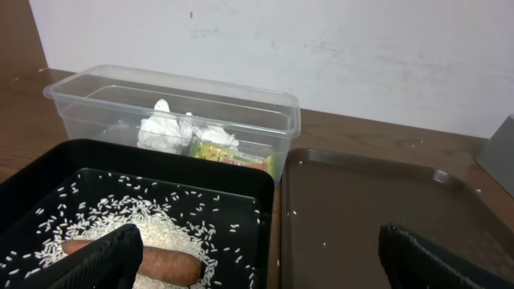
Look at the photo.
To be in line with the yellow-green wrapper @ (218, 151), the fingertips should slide 5.0 centimetres to the left.
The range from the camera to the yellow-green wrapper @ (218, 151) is 32.4 centimetres.
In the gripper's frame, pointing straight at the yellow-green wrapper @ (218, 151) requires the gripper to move down.
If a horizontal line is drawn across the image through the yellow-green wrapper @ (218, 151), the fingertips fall below it.
